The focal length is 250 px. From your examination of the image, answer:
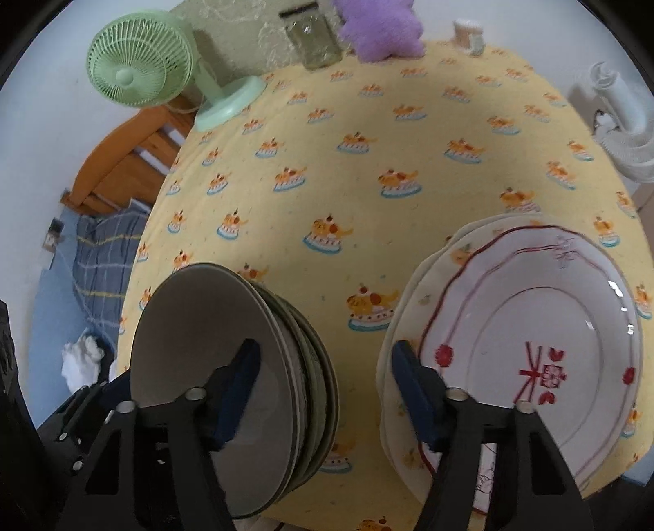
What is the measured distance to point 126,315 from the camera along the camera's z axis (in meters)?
0.29

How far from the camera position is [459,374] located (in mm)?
119

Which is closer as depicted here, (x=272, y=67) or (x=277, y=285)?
(x=277, y=285)

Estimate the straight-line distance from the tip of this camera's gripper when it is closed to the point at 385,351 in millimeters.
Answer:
34

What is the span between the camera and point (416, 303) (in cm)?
13.6

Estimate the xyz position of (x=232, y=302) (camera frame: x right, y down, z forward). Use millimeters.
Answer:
(-46, 11, 121)

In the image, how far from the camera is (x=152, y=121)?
458 mm

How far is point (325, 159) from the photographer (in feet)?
0.82

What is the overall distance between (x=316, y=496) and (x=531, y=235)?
24.0 centimetres

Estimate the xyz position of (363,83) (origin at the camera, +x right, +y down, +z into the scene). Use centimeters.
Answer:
(5.7, -28.6, 28.2)

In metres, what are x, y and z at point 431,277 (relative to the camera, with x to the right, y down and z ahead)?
(0.062, -0.001, 0.138)

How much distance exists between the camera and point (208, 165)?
327 millimetres

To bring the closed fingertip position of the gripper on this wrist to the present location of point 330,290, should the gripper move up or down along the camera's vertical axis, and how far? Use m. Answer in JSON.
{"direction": "up", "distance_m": 0.028}

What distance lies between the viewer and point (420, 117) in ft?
0.75

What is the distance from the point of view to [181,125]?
48.9cm

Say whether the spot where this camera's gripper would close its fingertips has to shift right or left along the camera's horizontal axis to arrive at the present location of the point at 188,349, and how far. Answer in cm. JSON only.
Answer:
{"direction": "left", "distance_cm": 8.9}

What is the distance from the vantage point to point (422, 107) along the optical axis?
235 millimetres

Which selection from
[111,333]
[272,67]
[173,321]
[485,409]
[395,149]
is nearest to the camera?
[485,409]

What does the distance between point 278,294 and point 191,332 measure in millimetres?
90

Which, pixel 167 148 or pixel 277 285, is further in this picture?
pixel 167 148

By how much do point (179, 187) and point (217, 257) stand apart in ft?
0.62

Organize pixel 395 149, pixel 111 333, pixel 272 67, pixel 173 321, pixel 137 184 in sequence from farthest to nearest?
pixel 137 184 → pixel 111 333 → pixel 272 67 → pixel 395 149 → pixel 173 321

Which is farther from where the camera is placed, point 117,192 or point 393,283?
point 117,192

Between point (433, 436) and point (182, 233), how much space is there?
0.34m

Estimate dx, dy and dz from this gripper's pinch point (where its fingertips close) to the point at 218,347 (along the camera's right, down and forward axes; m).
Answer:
(-0.068, 0.005, 0.014)

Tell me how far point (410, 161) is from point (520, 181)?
0.368ft

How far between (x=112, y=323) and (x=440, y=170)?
101.8 cm
